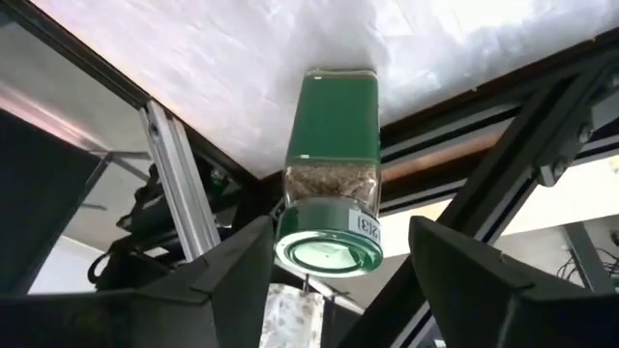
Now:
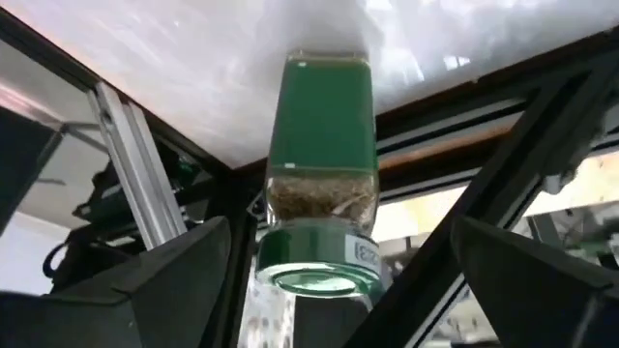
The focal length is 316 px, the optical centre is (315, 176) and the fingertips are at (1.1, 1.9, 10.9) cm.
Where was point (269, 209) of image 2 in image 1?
[287, 196]
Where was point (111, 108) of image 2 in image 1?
[159, 123]
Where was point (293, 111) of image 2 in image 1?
[309, 114]
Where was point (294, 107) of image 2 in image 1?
[310, 111]
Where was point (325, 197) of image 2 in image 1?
[334, 183]
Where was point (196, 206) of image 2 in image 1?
[226, 214]
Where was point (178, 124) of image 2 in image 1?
[213, 137]
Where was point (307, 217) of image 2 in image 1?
[318, 197]
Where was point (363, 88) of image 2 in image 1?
[370, 95]
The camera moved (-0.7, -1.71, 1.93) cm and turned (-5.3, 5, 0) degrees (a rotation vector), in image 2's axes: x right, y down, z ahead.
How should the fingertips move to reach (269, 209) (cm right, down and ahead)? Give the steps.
Match in image 1: (287, 196)
Lens distortion: small
With the camera's turn undone = (287, 196) rotated by (5.3, -5, 0) degrees = (259, 167)
Shift in y = 167 − 209 = -42 px
Pixels from centre = 167 − 176 = -9 px
Depth = (focal length × move down − pixels from centre × move ahead) / shift = (316 × (-1.71) − (-9) × 1.93) / (-42) = (-540.36 − (-17.37)) / (-42) = -522.99 / (-42) = 12.5 cm
Right of the camera = (x − centre x) × depth / focal length = (269 − 315) × 12.5 / 316 = -1.8 cm
Down from the camera = (y − centre y) × depth / focal length = (209 − 176) × 12.5 / 316 = 1.3 cm
From the fingertips = (right, down, depth) − fingertips = (-1.8, 1.3, 12.5) − (1.1, 1.9, 10.9) = (-2.9, -0.6, 1.6) cm
Between the fingers? no
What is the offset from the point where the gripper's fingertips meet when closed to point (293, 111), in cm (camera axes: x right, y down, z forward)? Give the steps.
Match in image 1: (309, 114)
Lens distortion: small
With the camera's turn undone = (309, 114) rotated by (5.3, -5, 0) degrees = (281, 83)
Shift in y = 83 − 111 = -28 px
Pixels from centre = 83 − 176 = -93 px
Depth = (focal length × move down − pixels from centre × move ahead) / shift = (316 × (-1.71) − (-93) × 1.93) / (-28) = (-540.36 − (-179.49)) / (-28) = -360.87 / (-28) = 12.9 cm
Right of the camera = (x − centre x) × depth / focal length = (293 − 315) × 12.9 / 316 = -0.9 cm
Down from the camera = (y − centre y) × depth / focal length = (111 − 176) × 12.9 / 316 = -2.7 cm
From the fingertips = (right, down, depth) − fingertips = (-0.9, -2.7, 12.9) − (1.1, 1.9, 10.9) = (-2.0, -4.6, 2.0) cm
Between the fingers? no
